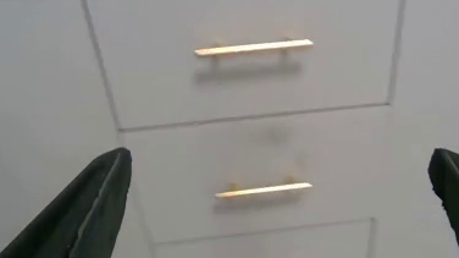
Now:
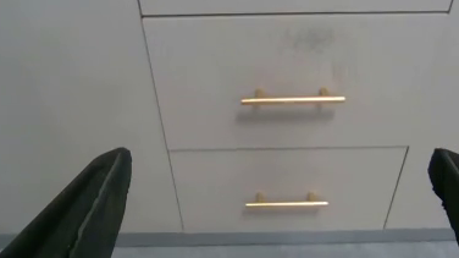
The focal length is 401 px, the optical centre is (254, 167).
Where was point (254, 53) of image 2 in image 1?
[223, 153]
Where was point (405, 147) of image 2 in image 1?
[371, 218]
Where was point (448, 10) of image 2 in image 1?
[388, 102]
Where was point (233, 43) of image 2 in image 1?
[204, 146]
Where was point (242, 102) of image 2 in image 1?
[216, 196]
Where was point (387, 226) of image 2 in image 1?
out of view
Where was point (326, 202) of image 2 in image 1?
out of view
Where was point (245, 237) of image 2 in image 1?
out of view
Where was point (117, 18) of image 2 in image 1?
[97, 136]
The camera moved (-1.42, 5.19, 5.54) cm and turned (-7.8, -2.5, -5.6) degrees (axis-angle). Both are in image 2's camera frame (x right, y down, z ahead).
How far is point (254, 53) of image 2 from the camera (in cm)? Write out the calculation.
Match in image 1: (223, 153)
Lens distortion: small
Without the rotation = (223, 153) rotated by (7.8, 2.5, 5.6) degrees = (244, 96)
Parallax in y = 96 - 53 = 43 px
Pixels from centre = 96 - 167 = -71 px
Depth = (focal length × move down - pixels from centre × move ahead) / parallax = (401 × 5.19 - (-71) × 5.54) / 43 = (2081.19 - (-393.34)) / 43 = 2474.53 / 43 = 57.5 cm
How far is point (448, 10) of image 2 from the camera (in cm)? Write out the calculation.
Match in image 1: (388, 102)
Lens distortion: small
Without the rotation = (388, 102) rotated by (7.8, 2.5, 5.6) degrees = (421, 58)
Parallax in y = 58 - 10 = 48 px
Pixels from centre = 58 - 167 = -109 px
Depth = (focal length × move down - pixels from centre × move ahead) / parallax = (401 × 5.19 - (-109) × 5.54) / 48 = (2081.19 - (-603.86)) / 48 = 2685.05 / 48 = 55.9 cm
